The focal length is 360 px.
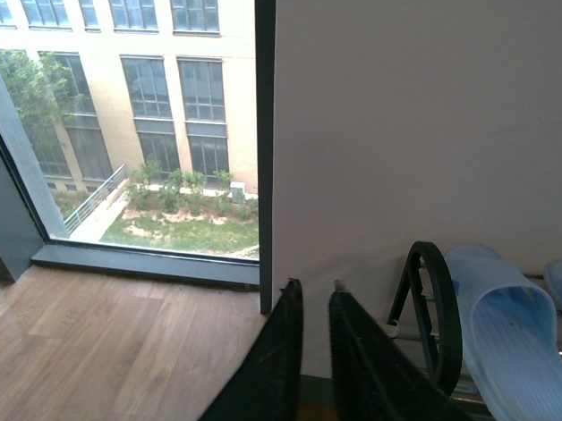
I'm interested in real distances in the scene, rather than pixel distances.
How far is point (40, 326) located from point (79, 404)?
27.4cm

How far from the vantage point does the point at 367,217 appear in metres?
0.47

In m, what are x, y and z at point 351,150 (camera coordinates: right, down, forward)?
(0.083, -0.071, 0.423)

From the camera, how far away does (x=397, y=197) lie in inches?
17.80

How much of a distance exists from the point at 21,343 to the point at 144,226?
43.1 cm

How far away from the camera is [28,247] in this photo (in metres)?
1.09

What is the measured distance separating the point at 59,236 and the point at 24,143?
33.1cm

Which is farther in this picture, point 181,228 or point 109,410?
point 181,228

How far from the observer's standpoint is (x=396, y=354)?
0.07 meters

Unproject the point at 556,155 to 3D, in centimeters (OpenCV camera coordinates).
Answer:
(31.0, -6.1, 40.1)

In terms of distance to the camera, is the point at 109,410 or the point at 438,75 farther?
the point at 109,410

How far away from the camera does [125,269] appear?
42.20 inches

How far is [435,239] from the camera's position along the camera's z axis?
0.48 metres

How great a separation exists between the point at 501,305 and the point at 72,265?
3.723 ft

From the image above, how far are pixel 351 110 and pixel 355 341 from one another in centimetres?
35.5

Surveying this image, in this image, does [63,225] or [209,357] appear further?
[63,225]

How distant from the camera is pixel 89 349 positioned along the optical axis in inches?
34.56

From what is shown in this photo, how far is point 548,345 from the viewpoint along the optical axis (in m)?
0.35

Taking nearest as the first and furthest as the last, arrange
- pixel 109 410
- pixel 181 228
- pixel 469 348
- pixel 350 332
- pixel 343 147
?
1. pixel 350 332
2. pixel 469 348
3. pixel 343 147
4. pixel 109 410
5. pixel 181 228

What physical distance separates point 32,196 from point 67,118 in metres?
0.31

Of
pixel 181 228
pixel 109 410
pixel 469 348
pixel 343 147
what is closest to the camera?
pixel 469 348

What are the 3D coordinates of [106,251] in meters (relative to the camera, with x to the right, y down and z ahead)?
(-0.560, 0.133, 1.138)

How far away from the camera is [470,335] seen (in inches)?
13.50
